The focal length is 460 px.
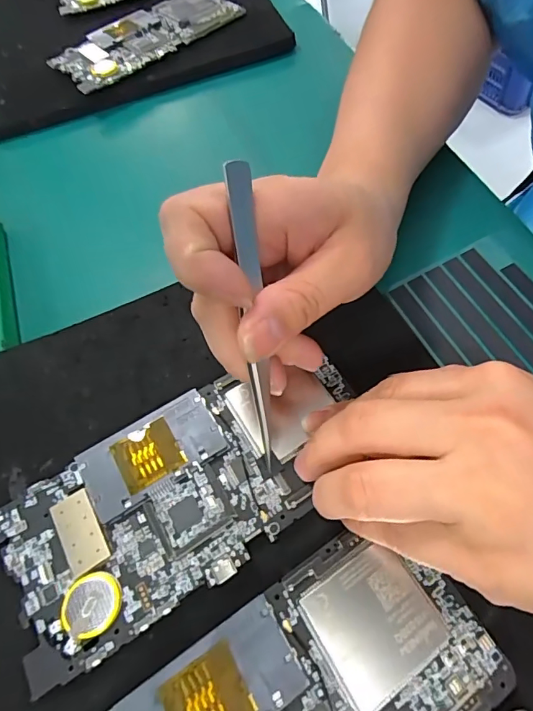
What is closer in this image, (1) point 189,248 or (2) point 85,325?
(1) point 189,248

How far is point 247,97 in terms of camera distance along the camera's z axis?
36.3 centimetres

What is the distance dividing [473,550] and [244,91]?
0.363 m

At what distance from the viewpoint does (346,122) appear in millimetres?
247

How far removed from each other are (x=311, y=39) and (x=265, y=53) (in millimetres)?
42

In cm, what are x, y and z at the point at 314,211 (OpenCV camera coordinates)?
(1.9, -5.5, 16.7)

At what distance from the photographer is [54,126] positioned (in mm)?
360

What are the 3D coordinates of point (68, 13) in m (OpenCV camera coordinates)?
(-0.178, -0.312, 0.406)

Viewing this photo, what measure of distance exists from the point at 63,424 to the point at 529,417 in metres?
0.198

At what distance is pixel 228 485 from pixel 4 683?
0.317ft

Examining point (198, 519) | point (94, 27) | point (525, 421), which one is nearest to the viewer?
point (525, 421)

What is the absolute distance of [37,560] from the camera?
0.643 feet

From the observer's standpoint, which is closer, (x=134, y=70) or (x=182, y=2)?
(x=134, y=70)

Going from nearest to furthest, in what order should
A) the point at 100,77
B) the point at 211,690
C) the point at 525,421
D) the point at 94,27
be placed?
the point at 525,421 → the point at 211,690 → the point at 100,77 → the point at 94,27

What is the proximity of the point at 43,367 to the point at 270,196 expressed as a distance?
15.2 cm

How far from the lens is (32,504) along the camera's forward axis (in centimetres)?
20.5

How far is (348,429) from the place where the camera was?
16.2 cm

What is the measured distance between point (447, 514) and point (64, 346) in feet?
0.658

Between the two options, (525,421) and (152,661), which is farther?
(152,661)

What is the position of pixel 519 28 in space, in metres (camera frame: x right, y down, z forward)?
(0.153, -0.198, 0.243)

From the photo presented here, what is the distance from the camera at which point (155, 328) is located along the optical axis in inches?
9.84

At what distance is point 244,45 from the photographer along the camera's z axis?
349 mm

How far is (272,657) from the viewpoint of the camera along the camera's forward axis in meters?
0.169
